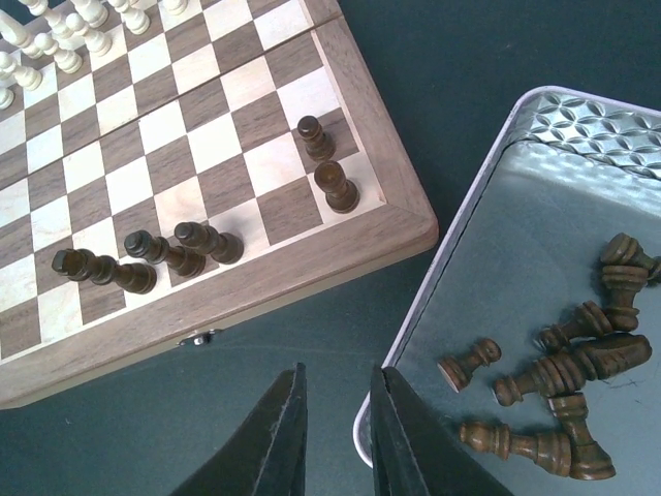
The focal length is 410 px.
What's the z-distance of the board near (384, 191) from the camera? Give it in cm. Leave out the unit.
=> 20.1
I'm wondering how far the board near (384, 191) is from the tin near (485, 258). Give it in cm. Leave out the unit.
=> 6.1
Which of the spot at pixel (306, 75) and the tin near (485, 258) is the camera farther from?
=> spot at pixel (306, 75)
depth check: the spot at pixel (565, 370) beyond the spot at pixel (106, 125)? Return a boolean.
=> false
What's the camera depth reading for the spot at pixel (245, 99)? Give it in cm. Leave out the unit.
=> 24.0
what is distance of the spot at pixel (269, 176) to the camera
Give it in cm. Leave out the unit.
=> 22.2
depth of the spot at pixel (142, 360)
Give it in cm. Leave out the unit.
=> 24.2
